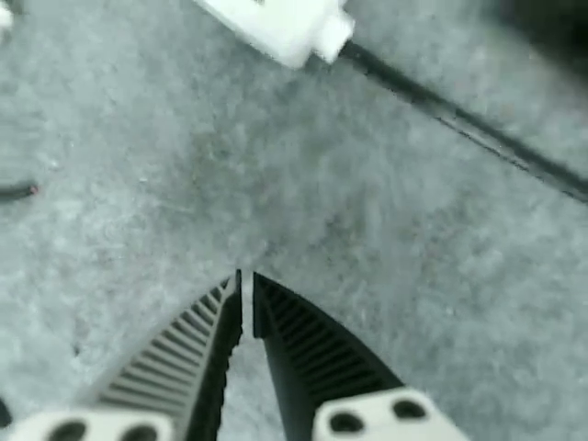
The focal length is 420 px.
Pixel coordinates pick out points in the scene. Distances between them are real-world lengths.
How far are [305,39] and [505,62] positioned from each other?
52 mm

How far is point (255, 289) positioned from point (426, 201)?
53mm

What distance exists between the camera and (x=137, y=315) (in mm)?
130

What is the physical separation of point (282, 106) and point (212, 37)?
2.6 cm

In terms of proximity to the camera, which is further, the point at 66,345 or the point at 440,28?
the point at 66,345

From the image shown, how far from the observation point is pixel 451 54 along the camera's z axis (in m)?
0.107

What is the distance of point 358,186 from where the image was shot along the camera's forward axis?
4.53 inches

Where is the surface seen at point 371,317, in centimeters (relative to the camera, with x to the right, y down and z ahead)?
(2.5, 2.9, 12.0)

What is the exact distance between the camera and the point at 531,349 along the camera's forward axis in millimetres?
119

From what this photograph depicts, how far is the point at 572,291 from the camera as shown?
11.6 centimetres

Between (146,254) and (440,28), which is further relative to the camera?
(146,254)

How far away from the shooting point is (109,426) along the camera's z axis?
2.64 inches

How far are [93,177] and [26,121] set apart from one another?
2.5 centimetres

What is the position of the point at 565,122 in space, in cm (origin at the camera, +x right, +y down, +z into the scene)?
(7.4, -2.5, 11.0)

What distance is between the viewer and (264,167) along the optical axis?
0.117 meters

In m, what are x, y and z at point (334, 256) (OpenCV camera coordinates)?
(0.014, 0.011, 0.119)

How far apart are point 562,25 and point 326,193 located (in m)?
0.073

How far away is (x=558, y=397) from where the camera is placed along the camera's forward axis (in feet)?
0.399

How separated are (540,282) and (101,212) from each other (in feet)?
0.419

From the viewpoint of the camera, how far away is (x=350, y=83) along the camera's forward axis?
110mm

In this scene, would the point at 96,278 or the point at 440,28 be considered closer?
the point at 440,28
